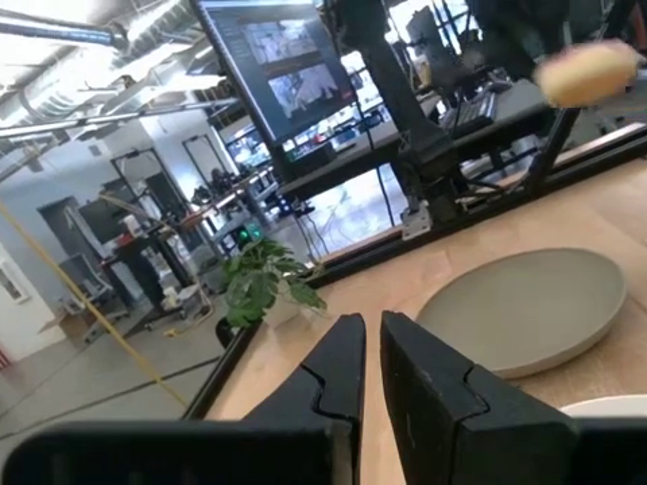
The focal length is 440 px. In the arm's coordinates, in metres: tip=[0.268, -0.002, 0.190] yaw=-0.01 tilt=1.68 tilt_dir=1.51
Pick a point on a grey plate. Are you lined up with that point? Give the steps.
Grey plate: pixel (526, 310)
Going straight down, the gripper lands: below the image
Offset right in the image ≈ 0.115 m
Offset up in the image ≈ 0.297 m
Image right, in the arm's axes = (cos(yaw), sin(yaw)) = (cos(-0.01), sin(-0.01)) = (1.000, -0.010)
Image up, in the arm's axes = (-sin(yaw), cos(yaw)) = (0.010, 1.000)
Move = offset right × image right + offset up × image up = 0.115 × (1.000, -0.010) + 0.297 × (0.010, 1.000) = (0.118, 0.296) m
Goal = tip + move = (0.268, -0.002) + (0.118, 0.296) = (0.386, 0.294) m
Distance to move = √(0.118² + 0.296²) = 0.319 m
Lined up (within 0.02 m)? 0.319 ≥ 0.02, so no
